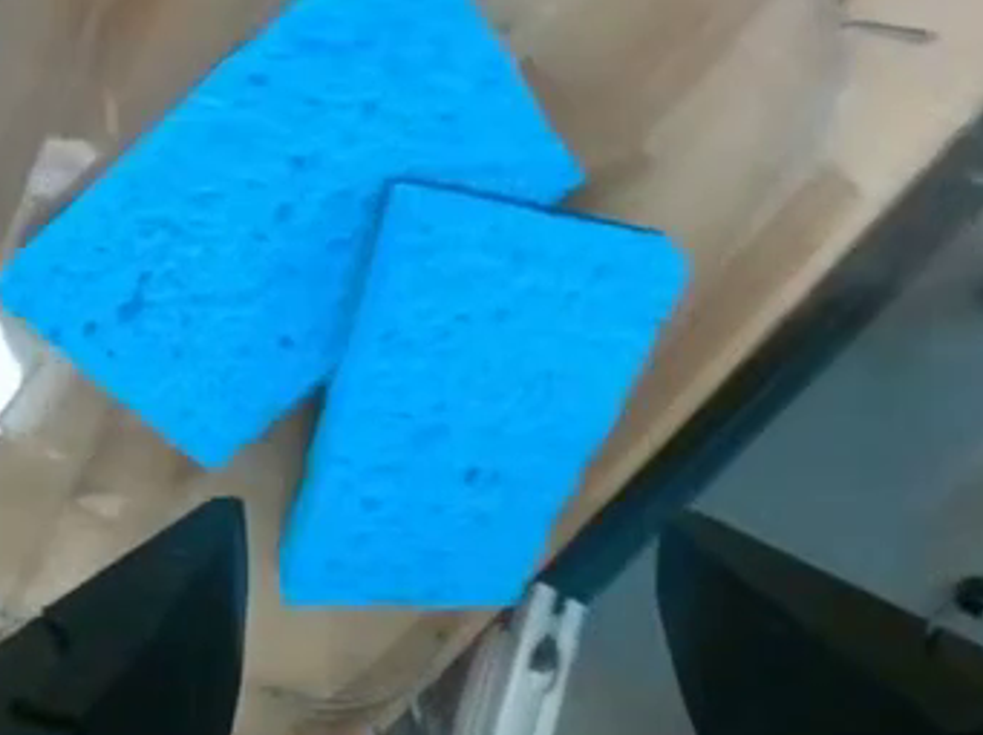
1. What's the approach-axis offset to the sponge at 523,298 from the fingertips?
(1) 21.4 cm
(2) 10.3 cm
(2) 10.3 cm
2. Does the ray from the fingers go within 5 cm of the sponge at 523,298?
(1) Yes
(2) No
(1) Yes
